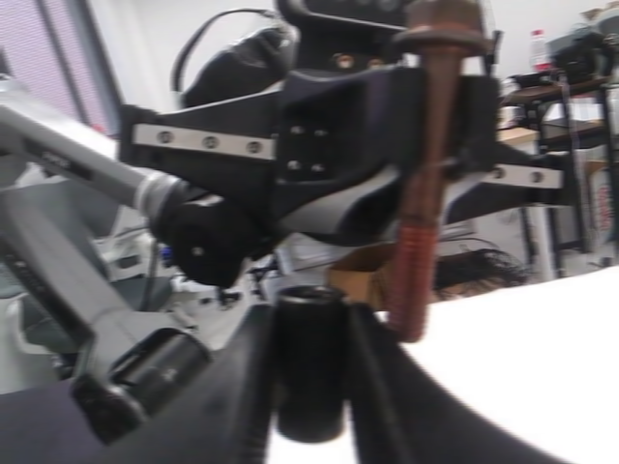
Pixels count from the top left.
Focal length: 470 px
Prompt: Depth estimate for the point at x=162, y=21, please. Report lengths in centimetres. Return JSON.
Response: {"estimate_cm": 412.9}

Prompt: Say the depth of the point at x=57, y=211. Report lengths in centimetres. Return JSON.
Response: {"estimate_cm": 223.9}

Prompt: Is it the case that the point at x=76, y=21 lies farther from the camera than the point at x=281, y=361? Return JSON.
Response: {"estimate": true}

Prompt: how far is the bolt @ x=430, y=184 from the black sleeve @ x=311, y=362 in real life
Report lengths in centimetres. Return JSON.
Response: {"estimate_cm": 4.7}

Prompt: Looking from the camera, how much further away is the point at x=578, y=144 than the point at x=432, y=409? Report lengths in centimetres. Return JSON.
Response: {"estimate_cm": 178.8}

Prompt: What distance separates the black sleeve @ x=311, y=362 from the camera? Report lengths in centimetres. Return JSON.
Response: {"estimate_cm": 10.5}

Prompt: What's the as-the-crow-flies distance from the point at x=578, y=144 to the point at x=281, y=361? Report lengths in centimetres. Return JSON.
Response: {"estimate_cm": 206.5}

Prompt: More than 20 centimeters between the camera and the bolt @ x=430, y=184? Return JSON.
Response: {"estimate": false}

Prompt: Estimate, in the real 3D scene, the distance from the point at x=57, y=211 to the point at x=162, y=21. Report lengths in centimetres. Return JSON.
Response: {"estimate_cm": 250.0}

